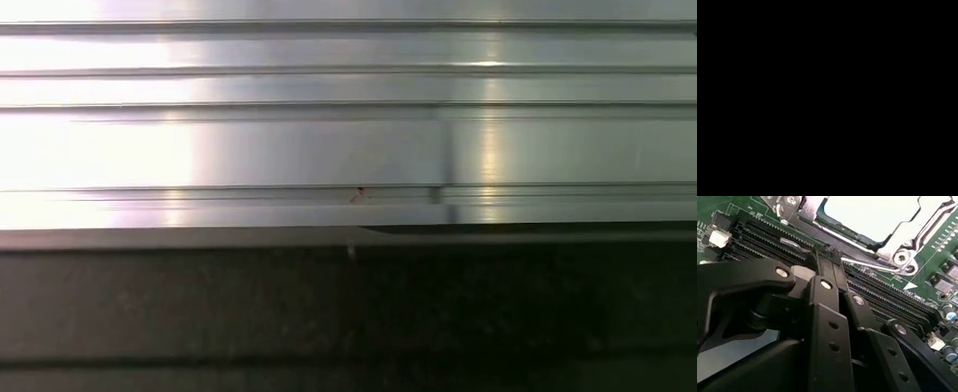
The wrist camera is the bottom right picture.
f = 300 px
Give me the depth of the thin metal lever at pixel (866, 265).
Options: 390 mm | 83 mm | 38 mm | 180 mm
180 mm
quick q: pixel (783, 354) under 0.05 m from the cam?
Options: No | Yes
No
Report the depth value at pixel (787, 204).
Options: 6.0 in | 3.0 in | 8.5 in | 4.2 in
6.0 in
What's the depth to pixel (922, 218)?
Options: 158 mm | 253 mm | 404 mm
158 mm
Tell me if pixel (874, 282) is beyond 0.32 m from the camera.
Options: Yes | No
No
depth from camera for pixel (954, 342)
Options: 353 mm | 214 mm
214 mm
